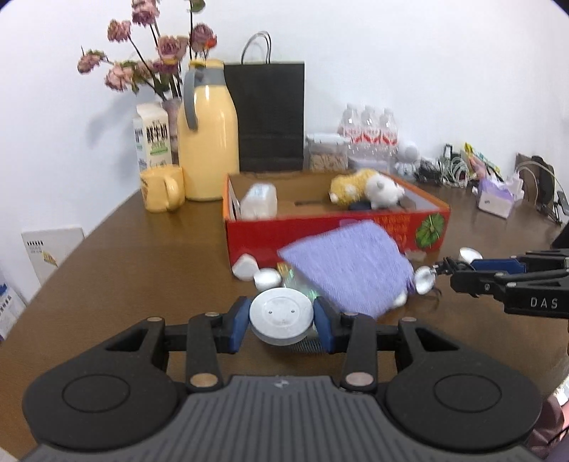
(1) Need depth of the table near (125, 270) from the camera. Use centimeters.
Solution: 31.8 centimeters, roughly.
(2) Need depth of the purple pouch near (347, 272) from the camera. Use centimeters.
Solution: 23.4 centimeters, roughly.
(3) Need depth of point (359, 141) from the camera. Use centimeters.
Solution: 73.8 centimeters, roughly.
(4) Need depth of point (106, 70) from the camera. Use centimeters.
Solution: 57.9 centimeters, roughly.
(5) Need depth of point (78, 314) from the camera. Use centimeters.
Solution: 23.2 centimeters, roughly.
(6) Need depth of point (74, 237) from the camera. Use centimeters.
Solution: 81.0 centimeters, roughly.
